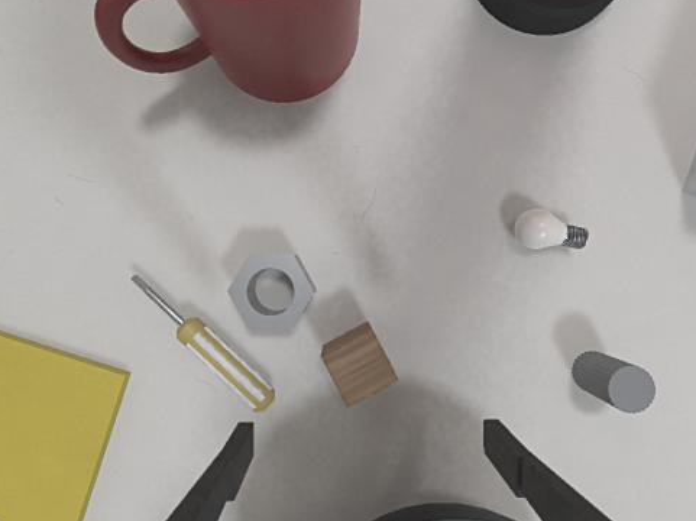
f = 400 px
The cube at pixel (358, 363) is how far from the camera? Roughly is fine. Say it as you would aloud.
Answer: Twenty centimetres.
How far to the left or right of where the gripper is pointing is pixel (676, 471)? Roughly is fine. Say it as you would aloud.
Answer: Seventeen centimetres to the right.
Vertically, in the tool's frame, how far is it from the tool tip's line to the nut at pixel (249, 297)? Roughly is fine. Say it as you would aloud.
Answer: Four centimetres up.
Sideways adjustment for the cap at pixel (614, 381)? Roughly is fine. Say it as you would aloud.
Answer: Twelve centimetres to the right.
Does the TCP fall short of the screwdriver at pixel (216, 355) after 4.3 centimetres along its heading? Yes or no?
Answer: Yes.
